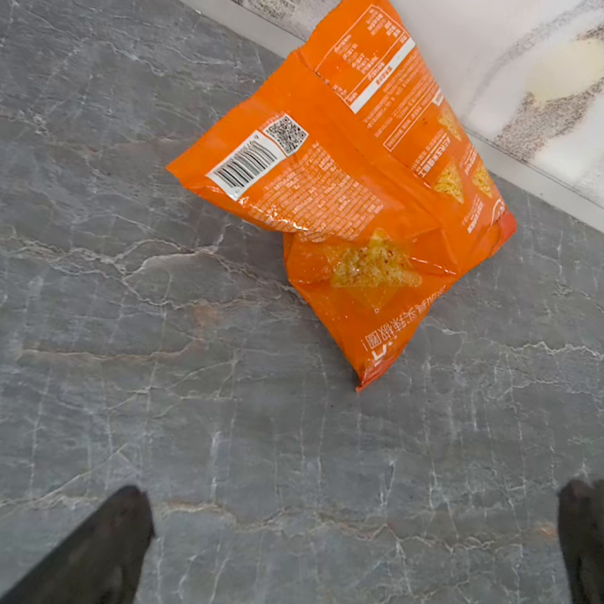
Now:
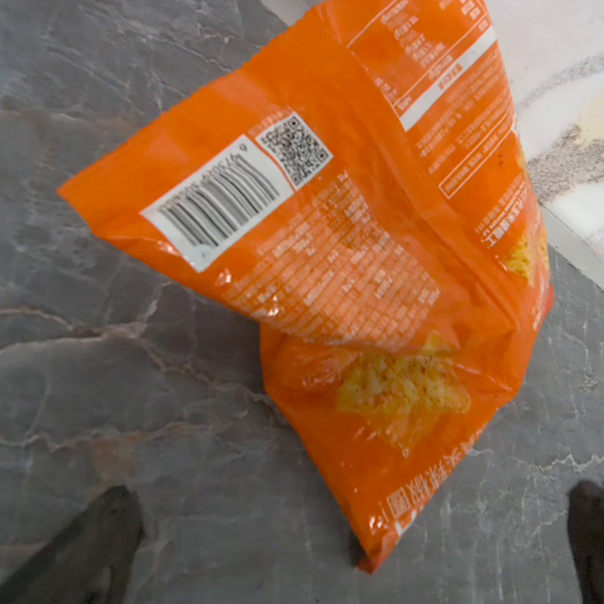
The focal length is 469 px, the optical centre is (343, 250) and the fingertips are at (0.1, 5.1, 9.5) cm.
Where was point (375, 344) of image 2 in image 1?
[338, 235]
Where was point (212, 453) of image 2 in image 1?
[260, 317]
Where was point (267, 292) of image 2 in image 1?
[271, 208]
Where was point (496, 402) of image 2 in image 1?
[443, 282]
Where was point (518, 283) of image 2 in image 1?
[443, 198]
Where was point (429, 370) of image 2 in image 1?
[390, 261]
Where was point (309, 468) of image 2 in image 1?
[322, 330]
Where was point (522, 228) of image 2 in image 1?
[446, 163]
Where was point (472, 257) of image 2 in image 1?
[407, 184]
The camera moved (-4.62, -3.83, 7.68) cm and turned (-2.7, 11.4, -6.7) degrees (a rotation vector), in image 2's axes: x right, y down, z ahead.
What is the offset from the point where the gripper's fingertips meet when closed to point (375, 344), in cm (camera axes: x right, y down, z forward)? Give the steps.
Same point in image 1: (338, 235)
Lens distortion: small
With the camera's turn undone = (338, 235) rotated by (2.7, -11.4, 6.7) degrees = (246, 206)
Parallax in y = 206 - 344 = -138 px
Pixels from centre = 206 - 250 = -44 px
Depth = (focal length × move down - pixels from centre × move ahead) / parallax = (469 × (-3.83) - (-44) × 7.68) / (-138) = (-1796.27 - (-337.92)) / (-138) = -1458.35 / (-138) = 10.6 cm
Right of the camera = (x - centre x) × depth / focal length = (375 - 343) × 10.6 / 469 = 0.7 cm
Down from the camera = (y - centre y) × depth / focal length = (344 - 250) × 10.6 / 469 = 2.1 cm
Offset = (right, down, depth) - fingertips = (0.7, 2.1, 10.6) - (0.1, 5.1, 9.5) = (0.6, -3.0, 1.1) cm
Between the fingers? no
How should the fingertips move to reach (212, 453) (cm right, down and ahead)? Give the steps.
Same point in image 1: (260, 317)
Lens distortion: small
With the camera's turn undone = (260, 317) rotated by (2.7, -11.4, 6.7) degrees = (153, 282)
Parallax in y = 282 - 453 = -171 px
Pixels from centre = 282 - 250 = 32 px
Depth = (focal length × move down - pixels from centre × move ahead) / parallax = (469 × (-3.83) - 32 × 7.68) / (-171) = (-1796.27 - 245.76) / (-171) = -2042.03 / (-171) = 11.9 cm
Right of the camera ≈ -3.4 cm
Down from the camera ≈ 4.8 cm
Offset = (right, down, depth) - fingertips = (-3.4, 4.8, 11.9) - (0.1, 5.1, 9.5) = (-3.5, -0.3, 2.4) cm
Between the fingers? no
